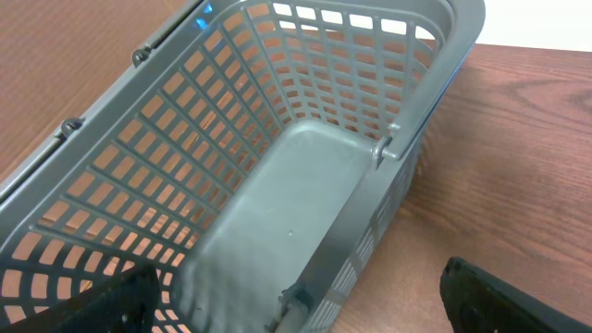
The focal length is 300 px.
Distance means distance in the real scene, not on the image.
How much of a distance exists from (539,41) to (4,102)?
781mm

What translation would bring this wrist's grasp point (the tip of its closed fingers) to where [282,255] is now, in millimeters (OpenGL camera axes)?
(-22, -94, -337)

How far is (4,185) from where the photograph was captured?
262 mm

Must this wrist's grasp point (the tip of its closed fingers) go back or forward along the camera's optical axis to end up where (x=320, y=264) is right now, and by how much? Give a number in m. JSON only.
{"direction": "forward", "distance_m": 0.059}

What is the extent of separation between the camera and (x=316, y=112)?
485 mm

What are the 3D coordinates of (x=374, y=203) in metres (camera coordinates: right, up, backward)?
(0.041, -0.019, -0.162)

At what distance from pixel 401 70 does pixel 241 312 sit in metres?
0.367

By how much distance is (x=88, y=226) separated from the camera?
1.054 feet

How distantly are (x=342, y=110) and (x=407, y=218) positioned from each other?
0.182 metres

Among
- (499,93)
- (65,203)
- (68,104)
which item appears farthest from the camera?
(499,93)

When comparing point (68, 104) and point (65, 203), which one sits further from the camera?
point (68, 104)

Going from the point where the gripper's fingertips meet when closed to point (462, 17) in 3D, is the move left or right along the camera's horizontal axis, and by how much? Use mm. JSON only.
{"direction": "right", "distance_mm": 109}

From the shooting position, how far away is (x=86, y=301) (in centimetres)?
6.5

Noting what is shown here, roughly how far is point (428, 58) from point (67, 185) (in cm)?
36.5

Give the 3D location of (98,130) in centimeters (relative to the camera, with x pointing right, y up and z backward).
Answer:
(-20.0, 3.6, -29.8)

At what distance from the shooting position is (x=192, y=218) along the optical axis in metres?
0.453

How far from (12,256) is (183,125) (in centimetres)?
20.7

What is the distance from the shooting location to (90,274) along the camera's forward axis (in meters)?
0.329

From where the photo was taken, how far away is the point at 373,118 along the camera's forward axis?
1.361ft

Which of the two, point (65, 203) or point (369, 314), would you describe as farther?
point (369, 314)

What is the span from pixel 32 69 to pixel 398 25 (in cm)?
44.3

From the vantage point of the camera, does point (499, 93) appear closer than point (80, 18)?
No

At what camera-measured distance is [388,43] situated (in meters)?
0.296

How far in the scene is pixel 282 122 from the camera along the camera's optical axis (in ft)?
1.672

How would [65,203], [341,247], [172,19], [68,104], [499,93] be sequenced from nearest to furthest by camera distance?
[341,247] → [65,203] → [172,19] → [68,104] → [499,93]

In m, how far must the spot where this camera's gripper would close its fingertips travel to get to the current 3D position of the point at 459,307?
0.048

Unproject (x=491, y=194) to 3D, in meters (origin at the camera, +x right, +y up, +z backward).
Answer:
(0.264, -0.038, -0.408)
